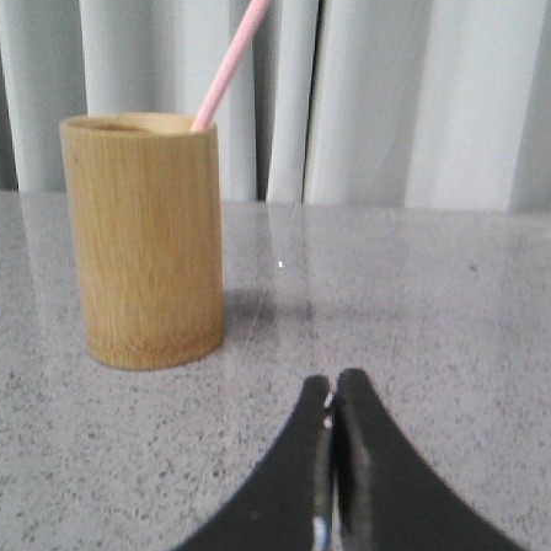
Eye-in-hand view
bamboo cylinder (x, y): (148, 237)
